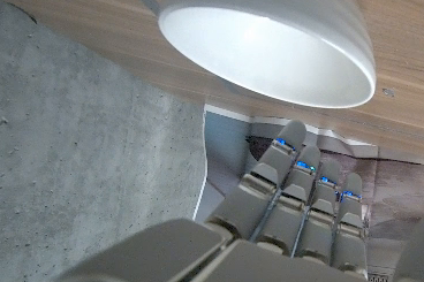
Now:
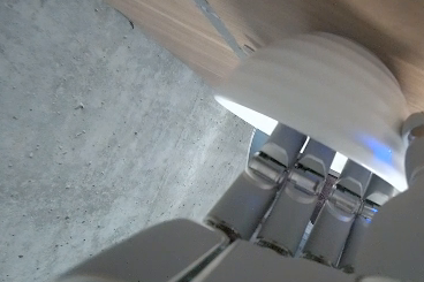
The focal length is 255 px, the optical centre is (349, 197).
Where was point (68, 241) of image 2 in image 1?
[36, 269]
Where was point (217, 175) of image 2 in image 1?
[178, 177]
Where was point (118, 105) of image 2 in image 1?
[46, 114]
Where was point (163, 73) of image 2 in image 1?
[85, 72]
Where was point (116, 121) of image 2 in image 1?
[50, 132]
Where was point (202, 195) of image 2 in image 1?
[167, 200]
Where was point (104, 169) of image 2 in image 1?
[52, 187]
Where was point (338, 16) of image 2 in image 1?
out of view
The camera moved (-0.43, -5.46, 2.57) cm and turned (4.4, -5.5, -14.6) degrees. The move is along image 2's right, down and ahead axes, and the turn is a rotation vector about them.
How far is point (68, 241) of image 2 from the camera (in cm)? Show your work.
Match in image 1: (36, 269)
Lens distortion: small, but non-square pixels can throw off triangulation
Depth ≈ 43.8 cm
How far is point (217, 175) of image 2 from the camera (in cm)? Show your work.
Match in image 1: (178, 177)
Lens distortion: small
With the camera's turn undone = (178, 177) rotated by (-4.4, 5.5, 14.6) degrees = (220, 160)
Parallax in y = 160 - 175 = -15 px
Pixels from centre = 160 - 197 = -37 px
Depth = (focal length · move down - pixels from centre · move ahead) / parallax = (255 · (-5.46) - (-37) · 2.57) / (-15) = (-1392.3 - (-95.09)) / (-15) = -1297.21 / (-15) = 86.5 cm
